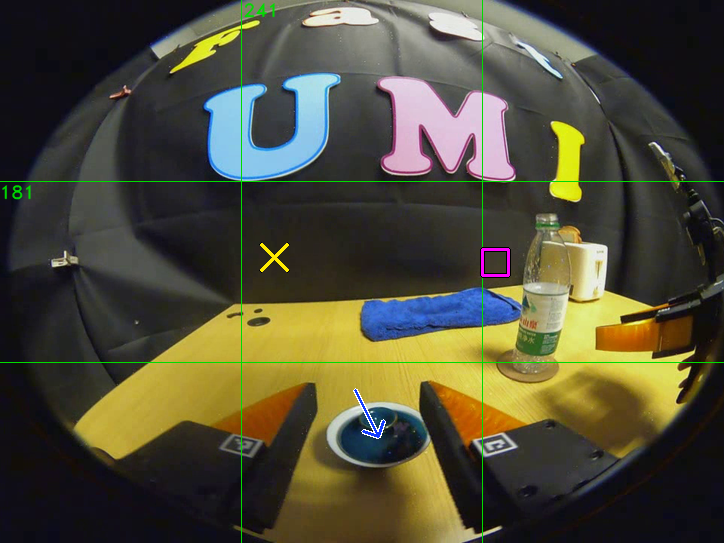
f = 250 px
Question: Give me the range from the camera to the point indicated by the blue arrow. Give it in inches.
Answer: 5.5 inches

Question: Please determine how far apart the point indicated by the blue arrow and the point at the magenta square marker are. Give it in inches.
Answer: 23.0 inches

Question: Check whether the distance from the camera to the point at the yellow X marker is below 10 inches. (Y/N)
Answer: N

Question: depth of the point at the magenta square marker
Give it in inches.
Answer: 22.8 inches

